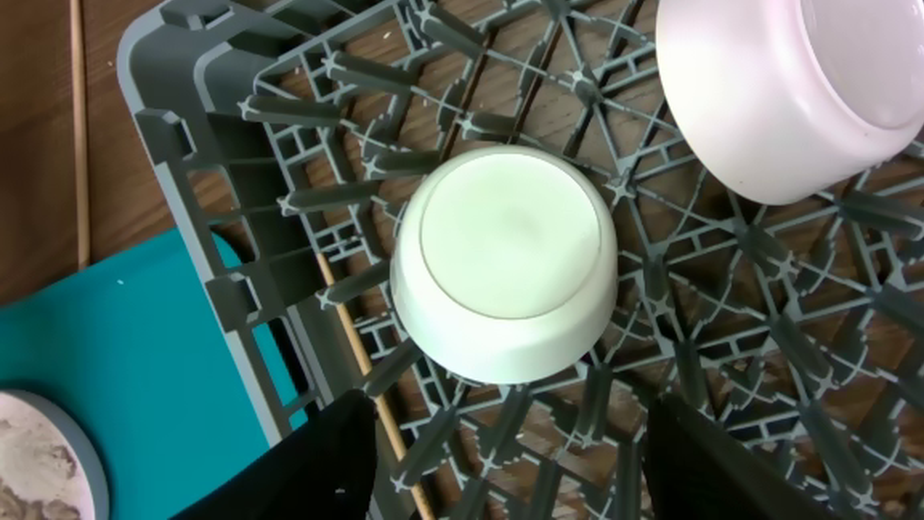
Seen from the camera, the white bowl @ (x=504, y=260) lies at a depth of 226 millimetres.
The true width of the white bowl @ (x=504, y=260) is 99 millimetres.
